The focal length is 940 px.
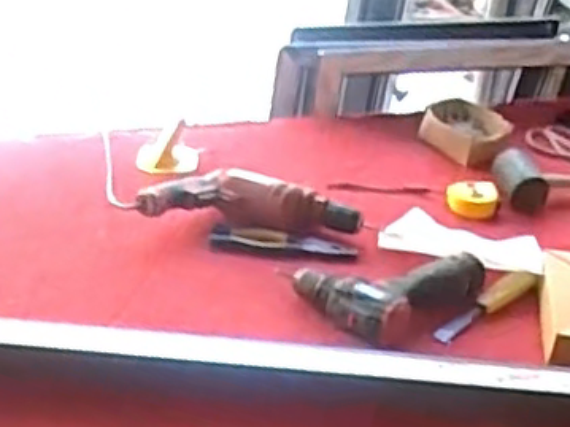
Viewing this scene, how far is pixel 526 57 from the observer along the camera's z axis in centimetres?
171.3

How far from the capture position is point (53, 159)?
4.609 feet

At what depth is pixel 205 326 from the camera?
3.530 feet

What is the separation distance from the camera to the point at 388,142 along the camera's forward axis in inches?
60.16

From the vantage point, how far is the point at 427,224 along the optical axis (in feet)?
4.00

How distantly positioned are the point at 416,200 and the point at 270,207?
0.802 ft

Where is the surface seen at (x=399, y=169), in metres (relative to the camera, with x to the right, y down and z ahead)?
(0.175, -0.068, 1.455)

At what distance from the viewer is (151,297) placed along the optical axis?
1112mm

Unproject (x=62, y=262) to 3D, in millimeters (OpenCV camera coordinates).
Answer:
(-278, 62, 1168)

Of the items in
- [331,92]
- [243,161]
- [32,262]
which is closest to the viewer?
[32,262]

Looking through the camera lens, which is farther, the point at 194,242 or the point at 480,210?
the point at 480,210

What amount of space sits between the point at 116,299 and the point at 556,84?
105.7 cm

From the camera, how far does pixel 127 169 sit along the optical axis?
4.525 ft

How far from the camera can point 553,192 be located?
138.5 cm

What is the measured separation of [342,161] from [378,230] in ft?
0.73

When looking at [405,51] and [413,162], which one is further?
[405,51]

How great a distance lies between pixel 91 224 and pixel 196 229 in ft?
0.46

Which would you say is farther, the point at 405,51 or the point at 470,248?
the point at 405,51

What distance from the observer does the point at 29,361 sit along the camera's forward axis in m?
0.96

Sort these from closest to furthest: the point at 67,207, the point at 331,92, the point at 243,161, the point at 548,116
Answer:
1. the point at 67,207
2. the point at 243,161
3. the point at 331,92
4. the point at 548,116

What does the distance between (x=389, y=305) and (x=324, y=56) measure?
0.63 metres

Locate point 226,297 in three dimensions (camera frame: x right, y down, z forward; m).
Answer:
(-0.071, 0.101, 1.125)

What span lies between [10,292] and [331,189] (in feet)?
1.65
